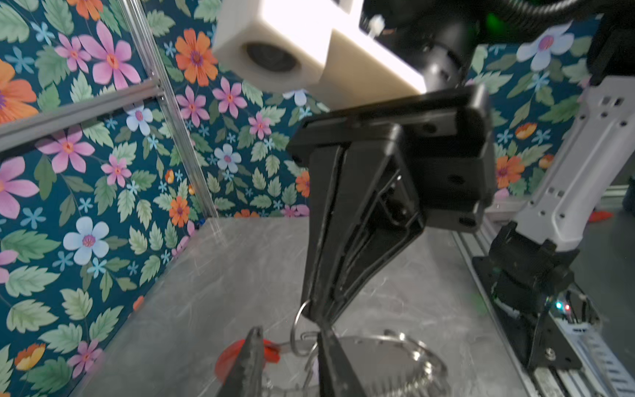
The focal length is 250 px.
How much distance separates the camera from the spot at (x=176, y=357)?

Approximately 17.1 in

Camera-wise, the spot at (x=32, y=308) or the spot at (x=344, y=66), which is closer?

The spot at (x=344, y=66)

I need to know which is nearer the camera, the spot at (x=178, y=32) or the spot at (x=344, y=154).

The spot at (x=344, y=154)

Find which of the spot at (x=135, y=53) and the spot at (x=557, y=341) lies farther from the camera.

The spot at (x=135, y=53)

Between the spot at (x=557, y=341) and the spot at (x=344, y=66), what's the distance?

Approximately 20.2 in

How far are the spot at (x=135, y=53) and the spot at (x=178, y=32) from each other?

Approximately 4.8 in

